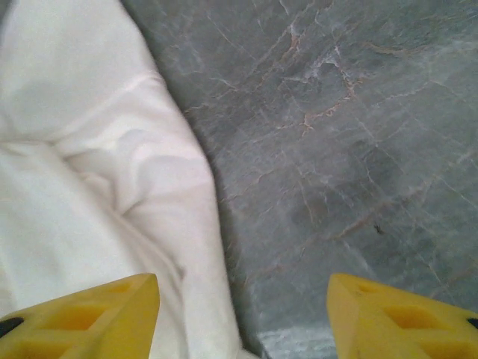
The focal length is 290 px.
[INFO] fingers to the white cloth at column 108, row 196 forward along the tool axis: 0.128m.
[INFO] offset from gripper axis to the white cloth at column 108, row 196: Left: 0.104m, down: 0.040m.
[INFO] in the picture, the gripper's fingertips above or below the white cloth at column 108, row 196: Below.
